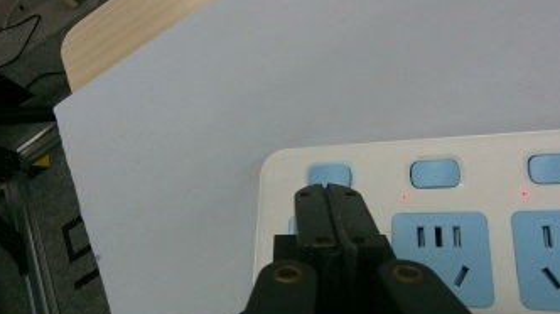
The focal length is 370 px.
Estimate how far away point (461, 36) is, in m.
0.190
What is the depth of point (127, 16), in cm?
30.7
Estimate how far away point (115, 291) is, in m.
0.206
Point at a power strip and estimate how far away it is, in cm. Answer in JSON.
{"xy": [516, 210], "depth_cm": 13.2}
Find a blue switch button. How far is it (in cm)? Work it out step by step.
Pixel: (554, 167)
Endpoints: (557, 154), (557, 183)
Span in the image = 183 − 154 = 29 px
Actual span ≈ 1.1 cm
Depth = focal length × actual span / span in the image = 370 × 1.1 / 29 = 14.0 cm
